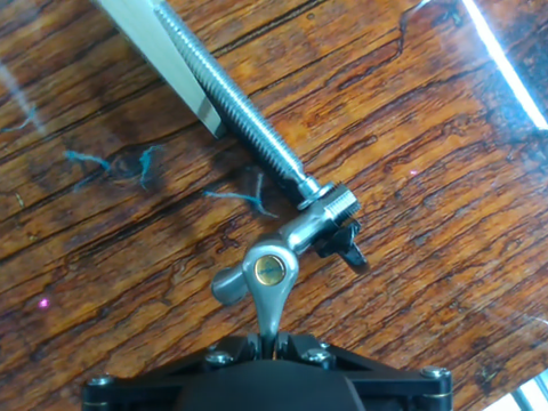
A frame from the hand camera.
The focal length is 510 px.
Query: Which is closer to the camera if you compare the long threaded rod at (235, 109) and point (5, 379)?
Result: The long threaded rod at (235, 109)
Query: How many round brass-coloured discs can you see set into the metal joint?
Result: One
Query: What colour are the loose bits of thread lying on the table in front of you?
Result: The loose bits of thread are blue.
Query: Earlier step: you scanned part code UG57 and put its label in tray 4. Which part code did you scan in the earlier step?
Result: UG57
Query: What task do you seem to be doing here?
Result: Handling a jointed metal assembly
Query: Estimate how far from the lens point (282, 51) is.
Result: 41.6 cm
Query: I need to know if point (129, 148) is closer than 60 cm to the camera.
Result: Yes
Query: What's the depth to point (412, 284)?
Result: 41.4 cm
